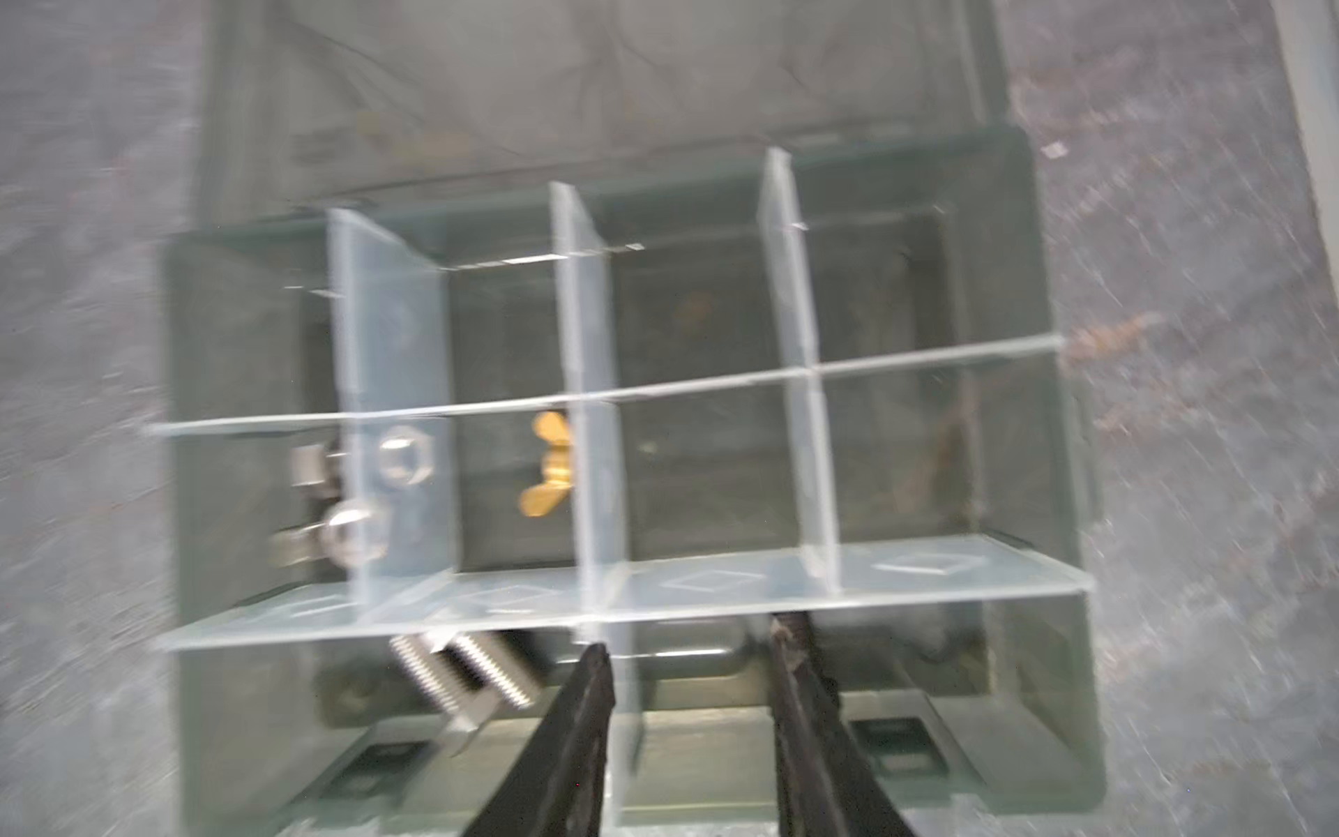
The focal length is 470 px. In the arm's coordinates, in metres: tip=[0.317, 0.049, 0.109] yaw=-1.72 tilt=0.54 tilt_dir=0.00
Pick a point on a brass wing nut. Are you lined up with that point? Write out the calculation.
Brass wing nut: at (548, 464)
Going straight down, the gripper lands at: (712, 573)
Error right in the picture ~ -0.065 m
Error up in the picture ~ 0.037 m
Picture right, in the arm's axes = (cos(yaw), sin(yaw)) = (cos(-1.72), sin(-1.72)) = (-0.149, -0.989)
Picture up, in the arm's axes = (-sin(yaw), cos(yaw)) = (0.989, -0.149)
Move = error right * picture right + error up * picture up = -0.065 * (-0.149, -0.989) + 0.037 * (0.989, -0.149) = (0.046, 0.059) m
Goal = tip + move = (0.317, 0.049) + (0.046, 0.059) = (0.363, 0.108) m
Length of the move = sqrt(0.046**2 + 0.059**2) = 0.075 m
Lined up (within 0.02 m)? 0.075 >= 0.02, so no
